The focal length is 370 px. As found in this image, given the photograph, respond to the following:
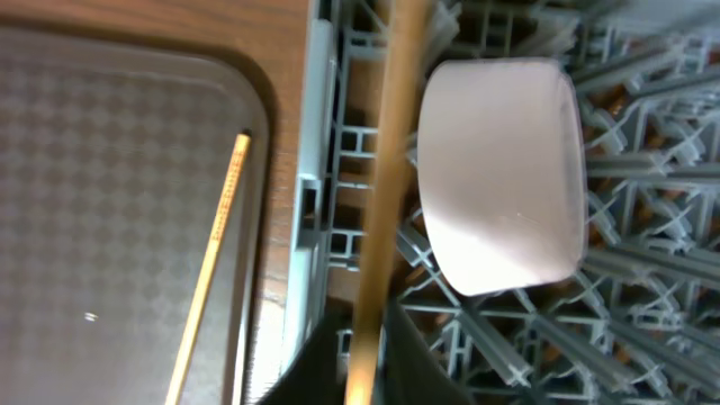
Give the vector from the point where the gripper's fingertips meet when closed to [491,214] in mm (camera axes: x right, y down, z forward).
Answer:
(53, -30, 48)

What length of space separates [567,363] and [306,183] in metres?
0.229

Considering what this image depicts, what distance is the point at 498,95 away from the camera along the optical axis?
0.472 ft

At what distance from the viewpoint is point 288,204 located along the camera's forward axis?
0.818 ft

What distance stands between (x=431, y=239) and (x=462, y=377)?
6.12 inches

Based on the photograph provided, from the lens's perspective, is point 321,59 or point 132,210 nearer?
point 321,59

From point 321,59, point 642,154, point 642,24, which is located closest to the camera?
point 321,59

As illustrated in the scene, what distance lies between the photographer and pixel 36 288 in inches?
9.71

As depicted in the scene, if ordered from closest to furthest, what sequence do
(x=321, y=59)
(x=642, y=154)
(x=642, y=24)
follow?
(x=321, y=59), (x=642, y=154), (x=642, y=24)

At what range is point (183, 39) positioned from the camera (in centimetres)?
24.1

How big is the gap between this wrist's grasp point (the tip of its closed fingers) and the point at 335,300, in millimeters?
163

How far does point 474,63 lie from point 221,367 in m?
0.249

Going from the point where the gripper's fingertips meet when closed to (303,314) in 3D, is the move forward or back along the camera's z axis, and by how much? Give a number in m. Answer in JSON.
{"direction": "forward", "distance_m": 0.065}

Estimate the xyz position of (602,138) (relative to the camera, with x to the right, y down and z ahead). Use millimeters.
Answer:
(165, -41, 242)

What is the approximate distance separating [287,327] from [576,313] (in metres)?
0.208

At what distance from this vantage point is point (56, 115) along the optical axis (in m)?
0.239

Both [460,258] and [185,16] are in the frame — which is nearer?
[460,258]

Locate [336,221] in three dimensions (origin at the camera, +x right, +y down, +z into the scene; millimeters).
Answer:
(-13, 14, 247)

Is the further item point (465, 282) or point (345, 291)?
point (345, 291)

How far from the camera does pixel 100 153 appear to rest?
0.242m

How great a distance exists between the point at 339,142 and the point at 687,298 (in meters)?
0.267

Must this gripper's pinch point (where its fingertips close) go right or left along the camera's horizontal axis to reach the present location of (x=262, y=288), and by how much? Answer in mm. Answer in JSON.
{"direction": "left", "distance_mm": 65}

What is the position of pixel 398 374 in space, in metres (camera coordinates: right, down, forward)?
(0.008, 0.031, 0.066)

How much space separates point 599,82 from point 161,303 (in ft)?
1.091

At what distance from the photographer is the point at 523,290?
249 millimetres

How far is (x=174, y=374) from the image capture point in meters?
0.253

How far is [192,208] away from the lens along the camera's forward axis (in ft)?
0.811
